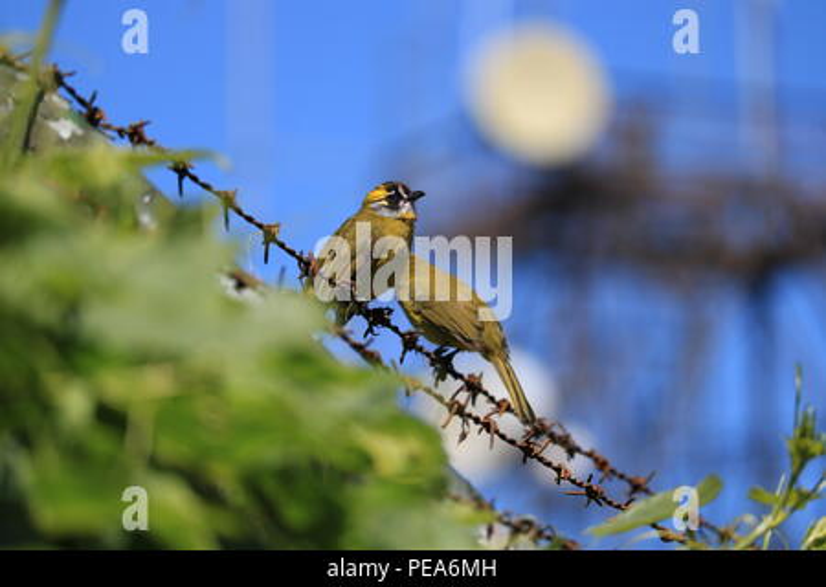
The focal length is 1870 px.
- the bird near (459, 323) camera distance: 153 cm.
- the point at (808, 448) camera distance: 84 cm.
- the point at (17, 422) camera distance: 65 cm.
